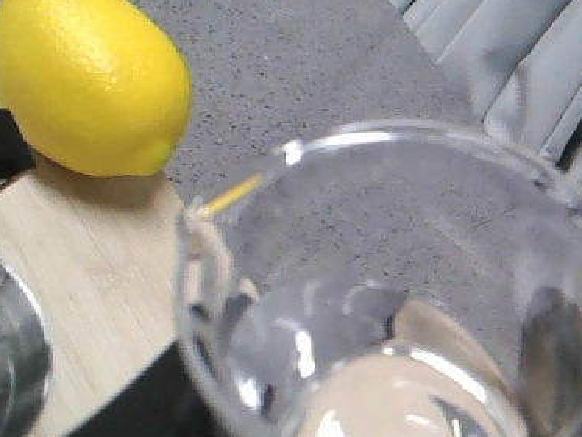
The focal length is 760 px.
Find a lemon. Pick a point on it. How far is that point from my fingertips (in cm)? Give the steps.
Where the fingertips would meet: at (401, 347), depth ≈ 11.7 cm
Lemon: at (86, 77), depth ≈ 27.2 cm
Ahead = object depth − fingertip depth = 27.2 − 11.7 = 15.5 cm
Right of the fingertips ≈ -11.1 cm
Down from the fingertips ≈ -5.4 cm
Straight-line distance = √(ahead² + right² + down²) = √(15.5² + (-11.1)² + (-5.4)²) = 19.8 cm
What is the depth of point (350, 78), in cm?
53.7
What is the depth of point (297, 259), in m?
0.102
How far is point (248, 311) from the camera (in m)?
0.100
